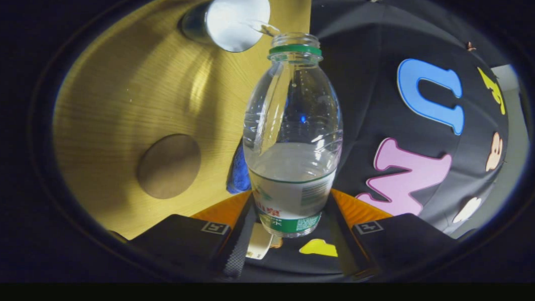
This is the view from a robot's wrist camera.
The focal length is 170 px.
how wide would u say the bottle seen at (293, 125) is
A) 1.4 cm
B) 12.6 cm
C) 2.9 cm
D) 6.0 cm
D)
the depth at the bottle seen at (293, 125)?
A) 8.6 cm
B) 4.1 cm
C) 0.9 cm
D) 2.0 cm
A)
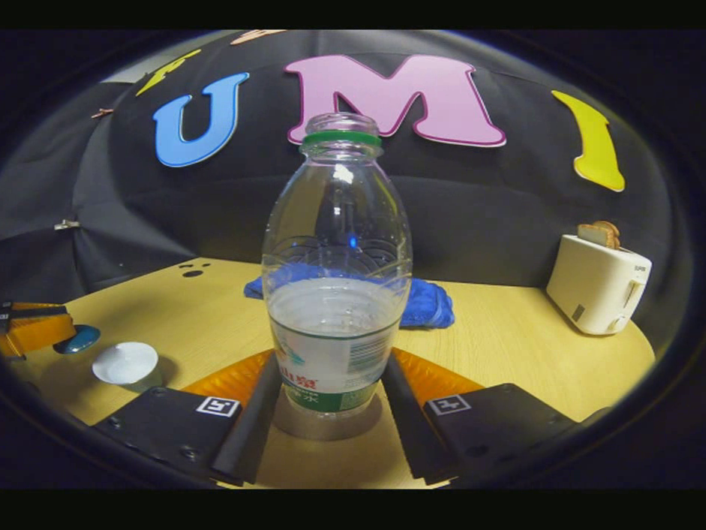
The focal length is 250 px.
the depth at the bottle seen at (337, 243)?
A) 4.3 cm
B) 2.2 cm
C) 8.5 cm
C)
